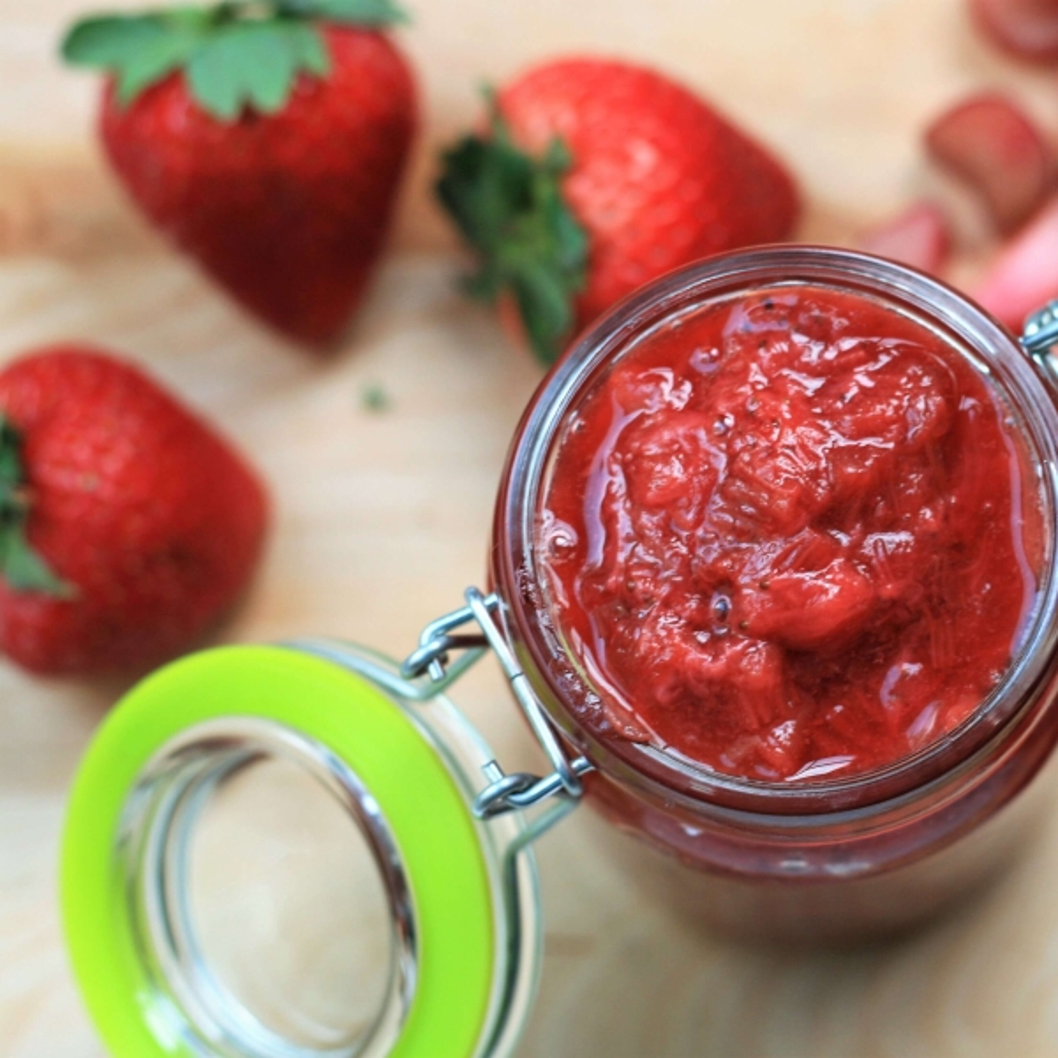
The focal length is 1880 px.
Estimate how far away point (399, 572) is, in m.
0.293
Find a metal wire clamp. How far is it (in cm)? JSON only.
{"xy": [522, 692], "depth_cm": 22.0}
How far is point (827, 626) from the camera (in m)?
0.204
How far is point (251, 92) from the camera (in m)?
0.276
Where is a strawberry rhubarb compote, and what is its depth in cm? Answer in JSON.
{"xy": [792, 535], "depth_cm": 20.7}
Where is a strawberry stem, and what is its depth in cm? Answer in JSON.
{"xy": [517, 230], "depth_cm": 28.4}
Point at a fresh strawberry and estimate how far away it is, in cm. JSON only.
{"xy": [603, 193], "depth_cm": 27.5}
